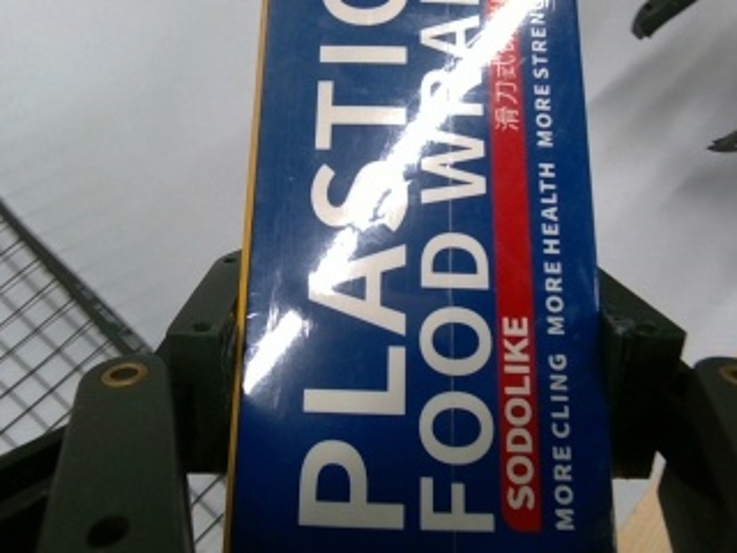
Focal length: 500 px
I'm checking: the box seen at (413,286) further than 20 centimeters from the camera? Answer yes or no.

no

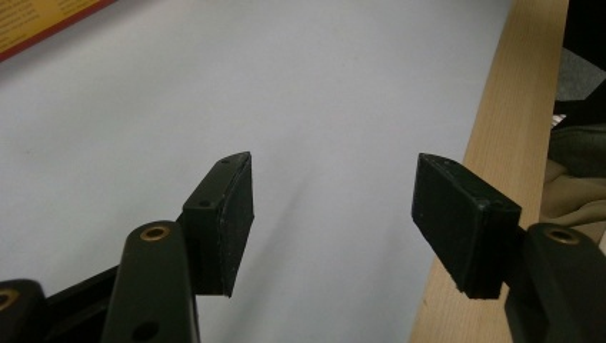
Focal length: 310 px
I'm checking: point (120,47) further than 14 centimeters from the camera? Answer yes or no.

yes

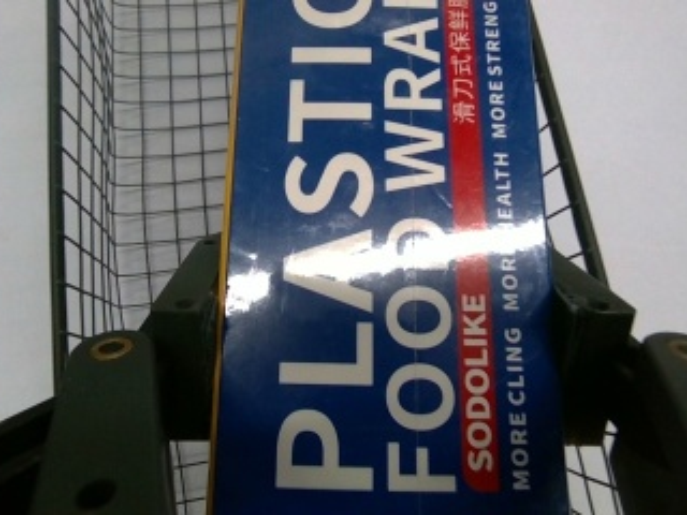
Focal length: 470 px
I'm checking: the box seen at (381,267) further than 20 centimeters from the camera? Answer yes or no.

no

